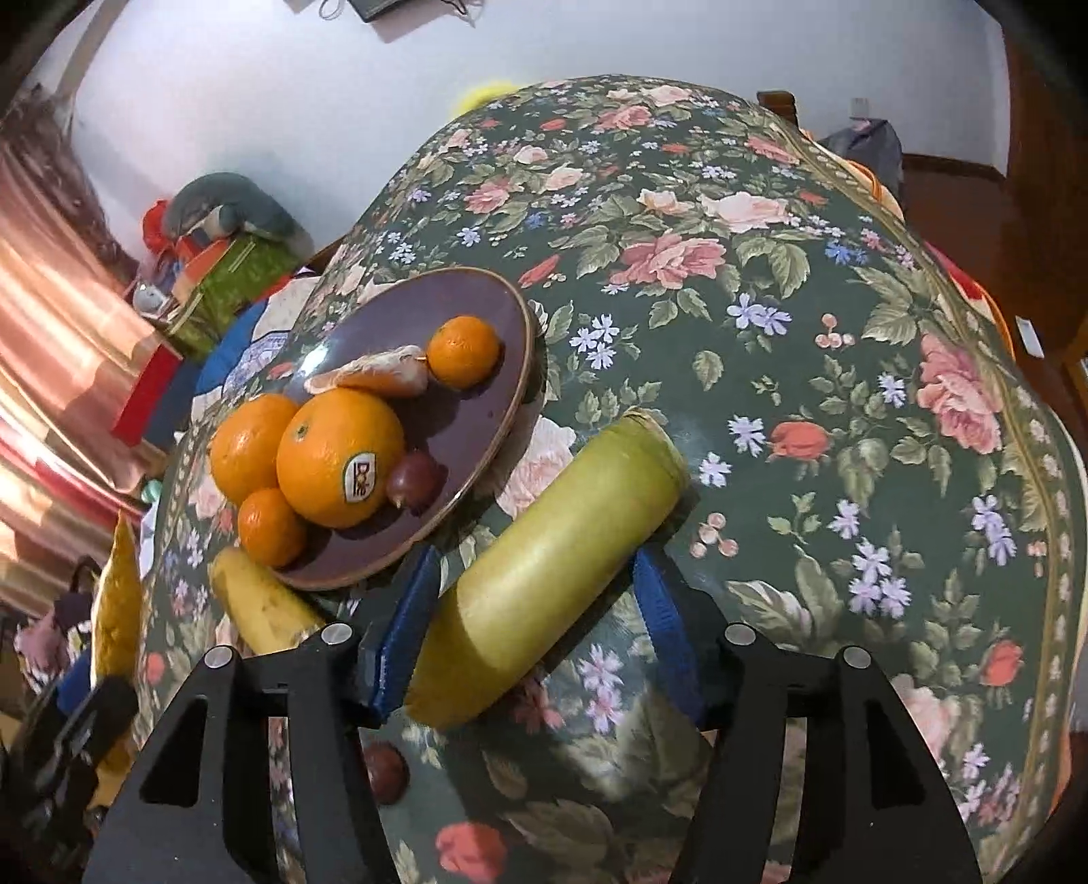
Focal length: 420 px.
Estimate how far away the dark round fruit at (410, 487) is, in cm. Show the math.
True span: about 2.3 cm
Opposite edges: (396, 505), (434, 460)
Span in the image = sqrt((434 - 396)^2 + (505 - 460)^2) = 59 px
Depth = focal length * true span / span in the image = 420 * 2.3 / 59 = 16.4 cm
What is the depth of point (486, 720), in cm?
11.6
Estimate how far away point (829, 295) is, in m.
0.148
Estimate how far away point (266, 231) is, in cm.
121.6
